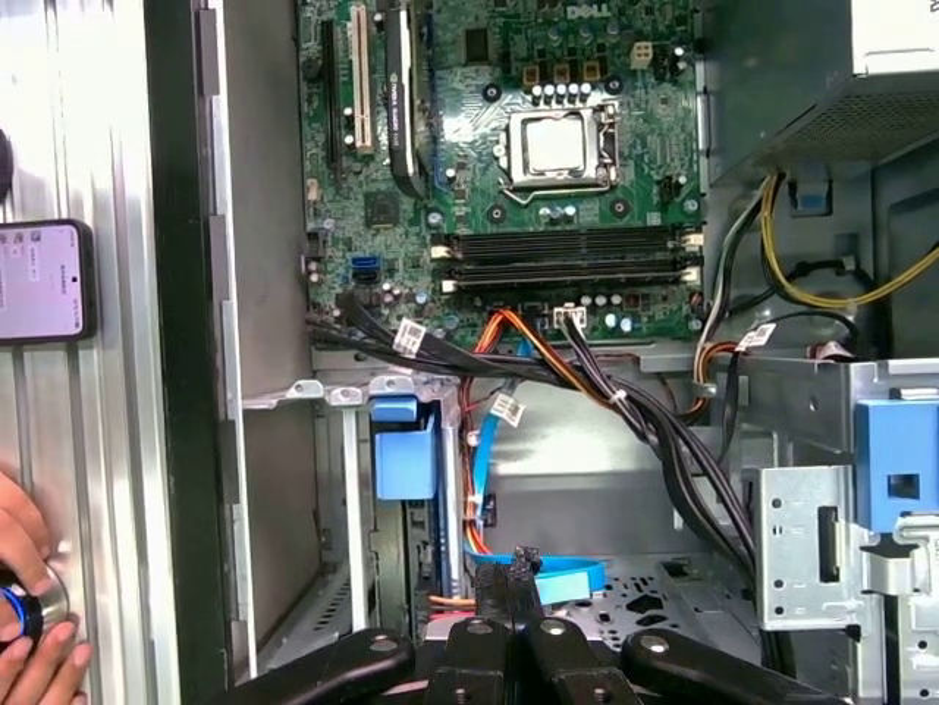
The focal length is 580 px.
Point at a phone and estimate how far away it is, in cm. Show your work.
Location: (47, 265)
Edge pixels: (48, 221), (48, 341)
Apparent size = 341 - 221 = 120 px
Real size ≈ 7.9 cm
Distance from the camera = focal length × real size / apparent size = 580 × 7.9 / 120 = 38.2 cm
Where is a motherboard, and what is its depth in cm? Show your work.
Location: (501, 147)
Edge pixels: (305, 173), (699, 173)
Apparent size = 699 - 305 = 394 px
Real size ≈ 24.2 cm
Distance from the camera = focal length × real size / apparent size = 580 × 24.2 / 394 = 35.6 cm
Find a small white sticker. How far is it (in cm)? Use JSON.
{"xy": [506, 410], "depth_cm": 32.3}
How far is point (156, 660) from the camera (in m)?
0.397
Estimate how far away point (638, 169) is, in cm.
35.2
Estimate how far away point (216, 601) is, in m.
0.211
